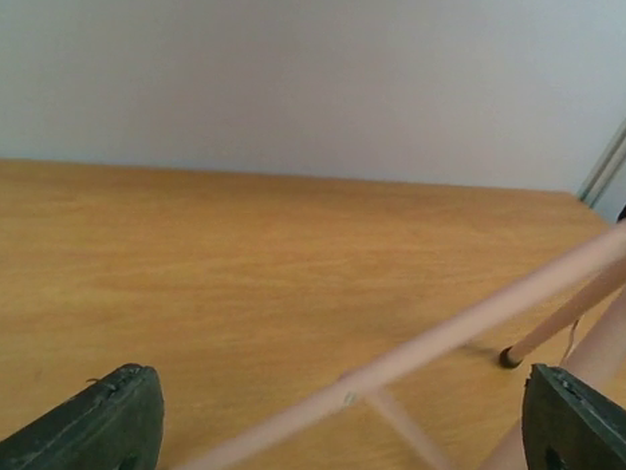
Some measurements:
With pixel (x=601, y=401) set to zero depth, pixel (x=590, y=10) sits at 59.4 cm.
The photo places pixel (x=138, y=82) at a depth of 54.4 cm.
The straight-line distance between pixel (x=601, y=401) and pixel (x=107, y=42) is 54.0 cm.
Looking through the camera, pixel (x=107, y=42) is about 50.8 cm away.
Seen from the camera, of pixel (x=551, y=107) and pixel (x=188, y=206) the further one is pixel (x=551, y=107).
